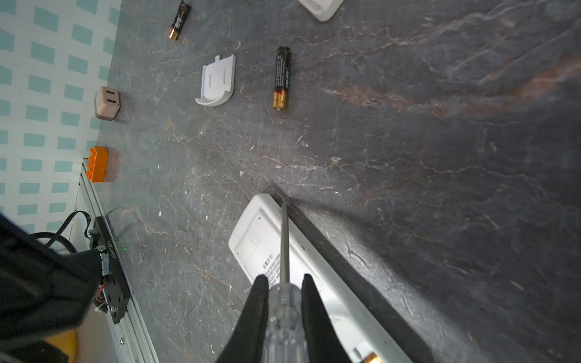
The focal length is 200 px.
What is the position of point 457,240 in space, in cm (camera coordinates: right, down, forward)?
(8.3, 3.0, 9.8)

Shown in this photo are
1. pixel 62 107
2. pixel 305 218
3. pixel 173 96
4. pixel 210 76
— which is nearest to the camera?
pixel 305 218

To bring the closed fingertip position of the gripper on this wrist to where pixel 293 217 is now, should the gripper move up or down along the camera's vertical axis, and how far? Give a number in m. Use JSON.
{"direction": "up", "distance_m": 0.020}

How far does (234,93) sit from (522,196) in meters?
0.200

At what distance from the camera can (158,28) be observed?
294 mm

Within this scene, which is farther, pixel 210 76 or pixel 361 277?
pixel 210 76

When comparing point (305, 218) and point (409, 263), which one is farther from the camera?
point (305, 218)

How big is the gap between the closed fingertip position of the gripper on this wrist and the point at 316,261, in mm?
37

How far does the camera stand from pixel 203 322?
214 mm

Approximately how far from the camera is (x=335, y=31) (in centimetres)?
13.7

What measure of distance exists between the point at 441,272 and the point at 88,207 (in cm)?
67.3

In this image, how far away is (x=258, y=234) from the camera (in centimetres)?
14.7

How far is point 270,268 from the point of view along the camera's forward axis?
0.464ft

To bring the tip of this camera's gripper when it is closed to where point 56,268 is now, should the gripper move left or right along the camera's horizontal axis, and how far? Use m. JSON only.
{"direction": "left", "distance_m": 0.084}

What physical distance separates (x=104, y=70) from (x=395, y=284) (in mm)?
675

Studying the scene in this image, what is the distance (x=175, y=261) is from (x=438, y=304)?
259mm

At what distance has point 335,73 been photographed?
0.136 meters

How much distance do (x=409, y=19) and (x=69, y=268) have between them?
0.191 meters

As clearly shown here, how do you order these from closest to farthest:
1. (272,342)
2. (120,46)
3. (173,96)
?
(272,342) < (173,96) < (120,46)

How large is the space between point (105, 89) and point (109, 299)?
35.2cm

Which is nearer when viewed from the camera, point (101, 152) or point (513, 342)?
point (513, 342)

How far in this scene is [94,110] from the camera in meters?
0.502

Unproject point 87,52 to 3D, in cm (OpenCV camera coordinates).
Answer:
(-43.8, -24.9, 44.8)

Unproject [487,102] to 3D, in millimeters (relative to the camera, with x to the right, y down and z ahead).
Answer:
(92, -30, 93)

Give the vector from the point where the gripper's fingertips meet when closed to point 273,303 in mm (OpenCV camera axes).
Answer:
(-4, -3, -15)

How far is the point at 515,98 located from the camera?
88mm

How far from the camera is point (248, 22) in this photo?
185mm
